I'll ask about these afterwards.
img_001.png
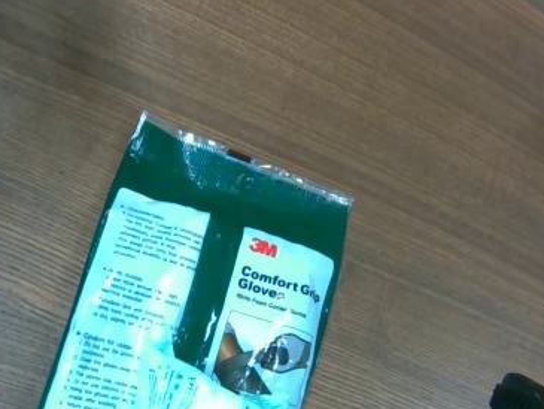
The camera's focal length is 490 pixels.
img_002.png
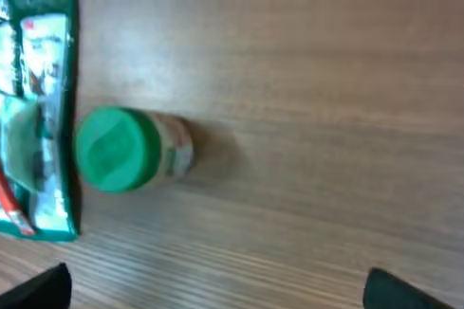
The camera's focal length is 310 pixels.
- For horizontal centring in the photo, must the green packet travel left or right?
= right
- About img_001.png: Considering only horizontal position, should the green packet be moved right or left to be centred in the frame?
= right
